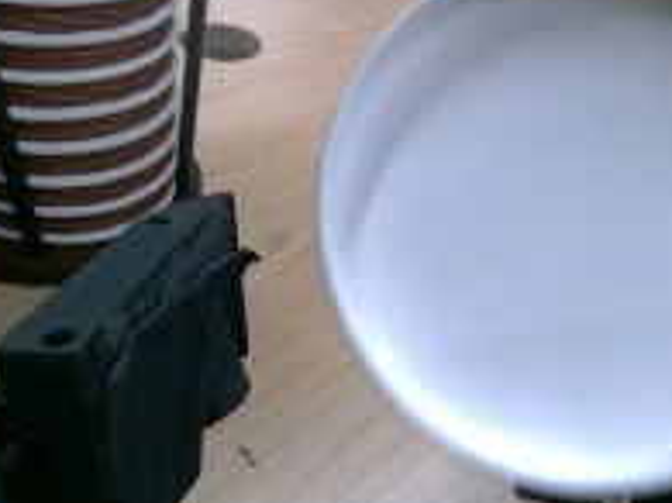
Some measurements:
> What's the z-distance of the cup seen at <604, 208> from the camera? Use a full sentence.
The range from the camera to the cup seen at <604, 208> is 3.8 inches.
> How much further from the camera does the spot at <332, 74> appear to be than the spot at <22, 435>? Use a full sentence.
The additional distance from the camera to the spot at <332, 74>, beyond the spot at <22, 435>, is 15.0 inches.
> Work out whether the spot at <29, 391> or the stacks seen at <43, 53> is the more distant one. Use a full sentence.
Of the two, the spot at <29, 391> and the stacks seen at <43, 53>, the farther is the stacks seen at <43, 53>.
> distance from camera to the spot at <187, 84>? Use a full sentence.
The spot at <187, 84> lies at roughly 12.0 inches from the camera.
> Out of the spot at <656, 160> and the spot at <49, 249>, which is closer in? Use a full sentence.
Of the spot at <49, 249> and the spot at <656, 160>, the one nearer the lens is the spot at <656, 160>.
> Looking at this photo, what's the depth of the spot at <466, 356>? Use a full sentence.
By my estimate, the spot at <466, 356> is 3.8 inches from the camera.
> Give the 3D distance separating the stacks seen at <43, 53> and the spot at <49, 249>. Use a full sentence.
The distance separating the stacks seen at <43, 53> and the spot at <49, 249> is roughly 3.2 inches.
